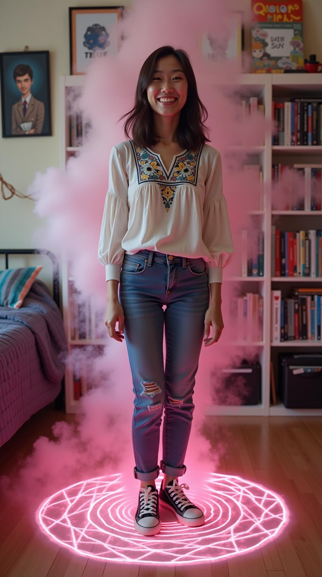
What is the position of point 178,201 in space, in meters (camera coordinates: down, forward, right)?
(-0.24, 1.44, 0.05)

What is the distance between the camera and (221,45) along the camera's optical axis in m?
2.62

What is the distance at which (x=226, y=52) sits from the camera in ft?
8.67

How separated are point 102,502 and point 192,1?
193 centimetres

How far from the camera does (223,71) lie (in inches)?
91.8

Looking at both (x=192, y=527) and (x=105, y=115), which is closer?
(x=192, y=527)

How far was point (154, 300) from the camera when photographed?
4.86ft

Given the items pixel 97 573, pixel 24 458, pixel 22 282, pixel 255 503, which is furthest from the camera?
pixel 22 282

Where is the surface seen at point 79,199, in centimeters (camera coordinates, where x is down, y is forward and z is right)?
(-37, 219, -34)

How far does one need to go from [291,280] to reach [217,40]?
1.25 meters

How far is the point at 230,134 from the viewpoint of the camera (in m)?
2.31

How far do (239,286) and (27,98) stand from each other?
1.53 m

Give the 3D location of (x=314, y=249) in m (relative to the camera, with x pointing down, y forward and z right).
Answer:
(-0.20, 2.65, 0.78)

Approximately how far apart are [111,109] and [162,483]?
1.44 meters

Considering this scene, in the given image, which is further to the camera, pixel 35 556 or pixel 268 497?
pixel 268 497

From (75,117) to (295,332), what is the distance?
1557 mm

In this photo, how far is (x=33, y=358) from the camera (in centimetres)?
227

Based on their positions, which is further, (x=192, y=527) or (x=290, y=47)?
(x=290, y=47)

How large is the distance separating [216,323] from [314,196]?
1.39 m

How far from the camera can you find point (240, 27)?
2.64 metres

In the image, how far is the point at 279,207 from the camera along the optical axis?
103 inches

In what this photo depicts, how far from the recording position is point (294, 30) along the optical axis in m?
2.63

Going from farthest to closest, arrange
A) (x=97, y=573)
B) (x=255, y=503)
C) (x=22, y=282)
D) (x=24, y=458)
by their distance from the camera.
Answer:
(x=22, y=282) → (x=24, y=458) → (x=255, y=503) → (x=97, y=573)
